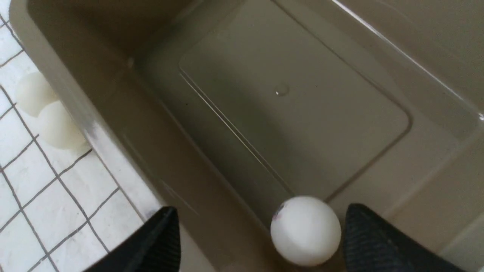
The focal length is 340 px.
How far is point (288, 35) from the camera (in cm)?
28.3
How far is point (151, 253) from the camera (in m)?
0.090
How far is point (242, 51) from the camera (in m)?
0.287
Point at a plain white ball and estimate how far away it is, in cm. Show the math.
Position in the image: (304, 225)
Edge pixels: (277, 211), (335, 251)
Span in pixels = √((335 − 277)² + (251 − 211)²) = 70 px
Real span ≈ 3.8 cm
Distance = focal length × real span / span in pixels = 340 × 3.8 / 70 = 18.5 cm
